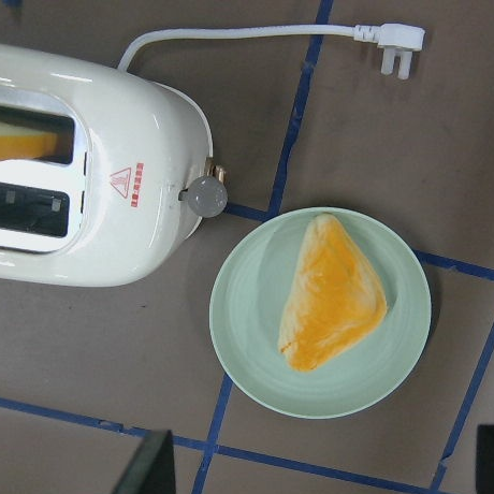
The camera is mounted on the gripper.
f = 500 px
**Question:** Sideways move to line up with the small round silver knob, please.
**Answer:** Left: 2 inches.

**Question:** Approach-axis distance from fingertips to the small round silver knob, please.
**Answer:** 6 inches.

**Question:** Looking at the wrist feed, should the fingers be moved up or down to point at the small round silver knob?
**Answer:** Up.

